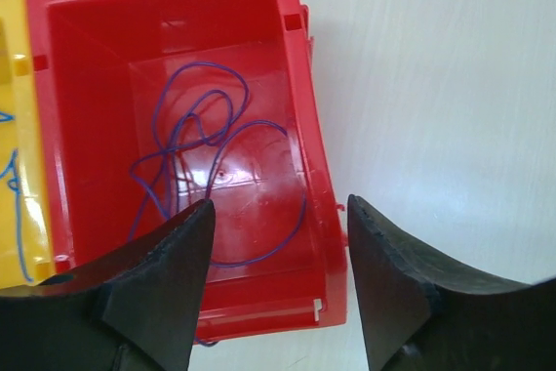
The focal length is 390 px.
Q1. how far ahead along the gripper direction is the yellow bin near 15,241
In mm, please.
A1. 32 millimetres

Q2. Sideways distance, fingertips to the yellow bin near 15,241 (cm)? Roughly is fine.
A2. 17 centimetres to the left

